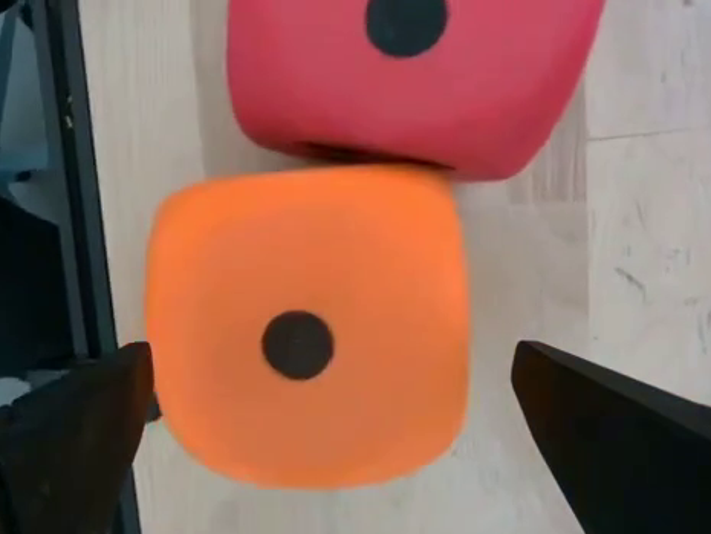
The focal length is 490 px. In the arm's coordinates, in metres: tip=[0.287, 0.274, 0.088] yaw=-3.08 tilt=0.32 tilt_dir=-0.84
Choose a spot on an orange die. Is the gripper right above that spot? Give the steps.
Orange die: pixel (305, 328)
Where the gripper would land: (332, 355)
Gap right in the image ≈ -0.007 m
Gap up in the image ≈ 0.006 m
Image right, in the arm's axes = (cos(yaw), sin(yaw)) = (cos(-3.08), sin(-3.08)) = (-0.998, -0.062)
Image up, in the arm's axes = (-sin(yaw), cos(yaw)) = (0.062, -0.998)
Move = gap right × image right + gap up × image up = -0.007 × (-0.998, -0.062) + 0.006 × (0.062, -0.998) = (0.007, -0.006) m
Target = tip + move = (0.287, 0.274) + (0.007, -0.006) = (0.294, 0.268) m
Distance to move = √(0.007² + (-0.006)²) = 0.009 m
Lined up (within 0.02 m)? 0.009 < 0.02, so yes
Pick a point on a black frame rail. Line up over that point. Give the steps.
Black frame rail: pixel (74, 185)
Where the gripper would land: (332, 355)
Gap right in the image ≈ -0.106 m
Gap up in the image ≈ 0.044 m
Image right, in the arm's axes = (cos(yaw), sin(yaw)) = (cos(-3.08), sin(-3.08)) = (-0.998, -0.062)
Image up, in the arm's axes = (-sin(yaw), cos(yaw)) = (0.062, -0.998)
Move = gap right × image right + gap up × image up = -0.106 × (-0.998, -0.062) + 0.044 × (0.062, -0.998) = (0.109, -0.037) m
Target = tip + move = (0.287, 0.274) + (0.109, -0.037) = (0.396, 0.237) m
Distance to move = √(0.109² + (-0.037)²) = 0.115 m
Already lined up (within 0.02 m)? 0.115 ≥ 0.02, so no
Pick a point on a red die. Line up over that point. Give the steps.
Red die: pixel (402, 77)
Where the gripper would land: (332, 355)
Gap right in the image ≈ 0.014 m
Gap up in the image ≈ 0.060 m
Image right, in the arm's axes = (cos(yaw), sin(yaw)) = (cos(-3.08), sin(-3.08)) = (-0.998, -0.062)
Image up, in the arm's axes = (-sin(yaw), cos(yaw)) = (0.062, -0.998)
Move = gap right × image right + gap up × image up = 0.014 × (-0.998, -0.062) + 0.060 × (0.062, -0.998) = (-0.010, -0.061) m
Target = tip + move = (0.287, 0.274) + (-0.010, -0.061) = (0.277, 0.213) m
Distance to move = √((-0.010)² + (-0.061)²) = 0.062 m
Already lined up (within 0.02 m)? 0.062 ≥ 0.02, so no
